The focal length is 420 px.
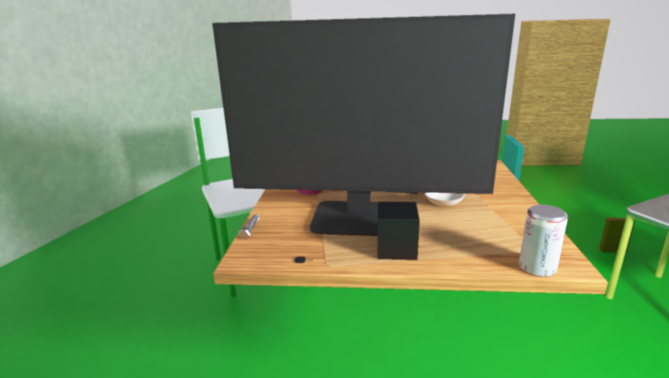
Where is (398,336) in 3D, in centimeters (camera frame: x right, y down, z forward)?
(26.9, 62.7, 178.4)

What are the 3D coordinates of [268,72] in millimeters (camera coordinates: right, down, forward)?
(-143, -254, 912)

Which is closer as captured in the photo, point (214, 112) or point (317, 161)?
point (317, 161)

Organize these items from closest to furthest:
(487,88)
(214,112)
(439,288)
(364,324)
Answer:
1. (439,288)
2. (487,88)
3. (364,324)
4. (214,112)

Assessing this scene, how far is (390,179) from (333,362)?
997mm

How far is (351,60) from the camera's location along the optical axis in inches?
34.67

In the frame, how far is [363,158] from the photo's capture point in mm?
960

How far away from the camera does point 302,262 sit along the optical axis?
850mm

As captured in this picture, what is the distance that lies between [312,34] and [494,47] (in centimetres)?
36.6

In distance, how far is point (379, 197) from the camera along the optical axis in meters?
1.14

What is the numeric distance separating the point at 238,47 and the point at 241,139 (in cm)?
20.5

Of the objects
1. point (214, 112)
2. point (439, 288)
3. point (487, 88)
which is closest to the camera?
point (439, 288)

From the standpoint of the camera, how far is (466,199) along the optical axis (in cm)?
111.3

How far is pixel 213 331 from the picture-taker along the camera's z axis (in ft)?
6.07

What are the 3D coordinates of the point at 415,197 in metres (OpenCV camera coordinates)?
(0.219, 0.022, 1.137)

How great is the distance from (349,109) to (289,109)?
0.441ft

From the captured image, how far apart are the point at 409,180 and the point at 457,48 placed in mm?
299

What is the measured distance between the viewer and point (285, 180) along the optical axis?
3.300 ft

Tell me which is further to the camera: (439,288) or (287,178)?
(287,178)

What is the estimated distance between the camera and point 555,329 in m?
1.80

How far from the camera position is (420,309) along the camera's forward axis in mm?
1941

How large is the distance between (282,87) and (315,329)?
124.5 cm

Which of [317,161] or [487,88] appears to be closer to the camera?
[487,88]
